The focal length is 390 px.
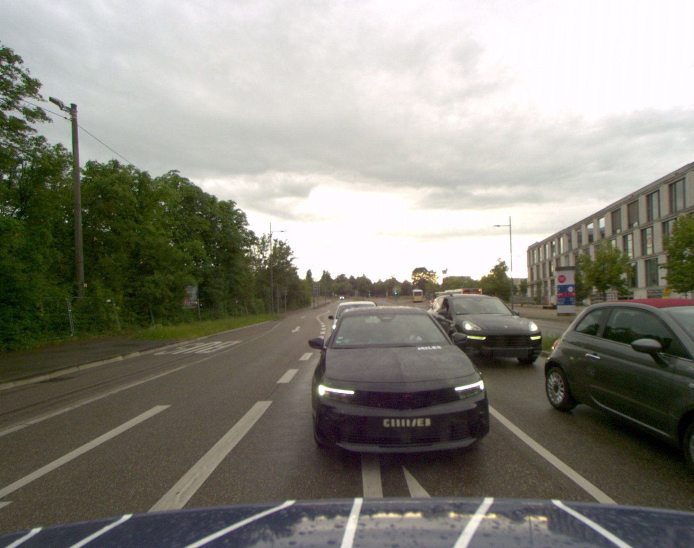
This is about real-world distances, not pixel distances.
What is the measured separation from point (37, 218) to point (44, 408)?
14.8 m

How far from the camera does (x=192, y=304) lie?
106ft

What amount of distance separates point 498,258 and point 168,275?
37.6 metres

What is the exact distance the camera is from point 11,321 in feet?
48.4

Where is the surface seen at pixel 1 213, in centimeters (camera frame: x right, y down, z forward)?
(-1179, -197, 1381)

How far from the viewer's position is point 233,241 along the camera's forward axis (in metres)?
37.6

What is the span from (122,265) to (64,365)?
12428 mm

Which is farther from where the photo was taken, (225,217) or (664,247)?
(225,217)

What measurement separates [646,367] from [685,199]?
50.8 m

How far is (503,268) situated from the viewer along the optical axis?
46957 mm

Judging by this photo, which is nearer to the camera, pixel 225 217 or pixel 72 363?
pixel 72 363

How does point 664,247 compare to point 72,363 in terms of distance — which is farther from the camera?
point 664,247

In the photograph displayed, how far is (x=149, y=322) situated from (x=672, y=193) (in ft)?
176

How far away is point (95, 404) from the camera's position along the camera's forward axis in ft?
23.2

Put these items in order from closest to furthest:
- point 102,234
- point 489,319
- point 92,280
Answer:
point 489,319 < point 92,280 < point 102,234

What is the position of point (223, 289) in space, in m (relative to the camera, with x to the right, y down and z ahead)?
(-11.27, 1.53, 35.92)

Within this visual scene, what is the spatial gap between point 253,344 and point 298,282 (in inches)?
2225

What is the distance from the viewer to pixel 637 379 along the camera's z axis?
11.4ft

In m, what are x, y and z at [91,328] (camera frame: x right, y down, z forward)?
(-12.45, 2.76, 19.13)

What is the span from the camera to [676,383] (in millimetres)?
3112

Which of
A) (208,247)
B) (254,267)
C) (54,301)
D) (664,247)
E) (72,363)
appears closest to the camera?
(72,363)

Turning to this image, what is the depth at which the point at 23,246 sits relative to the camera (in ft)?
51.0

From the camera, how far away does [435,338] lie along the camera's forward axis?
4717 millimetres
